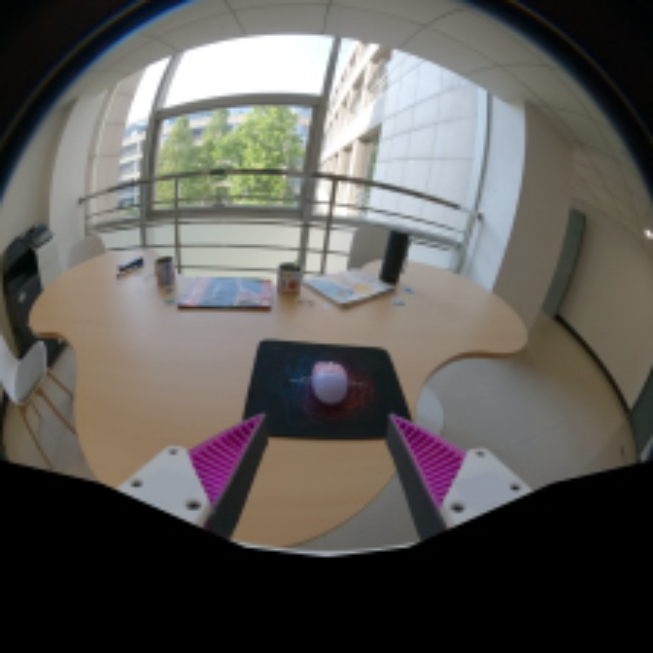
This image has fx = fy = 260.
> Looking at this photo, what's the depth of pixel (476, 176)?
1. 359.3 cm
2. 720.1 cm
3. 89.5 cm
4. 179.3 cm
4
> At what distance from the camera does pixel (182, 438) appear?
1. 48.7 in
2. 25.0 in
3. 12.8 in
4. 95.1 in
3
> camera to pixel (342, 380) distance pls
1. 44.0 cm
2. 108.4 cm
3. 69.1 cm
1
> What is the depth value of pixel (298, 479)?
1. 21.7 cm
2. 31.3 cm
2
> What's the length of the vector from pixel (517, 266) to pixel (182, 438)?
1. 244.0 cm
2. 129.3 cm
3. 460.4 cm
1
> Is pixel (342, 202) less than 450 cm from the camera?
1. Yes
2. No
1
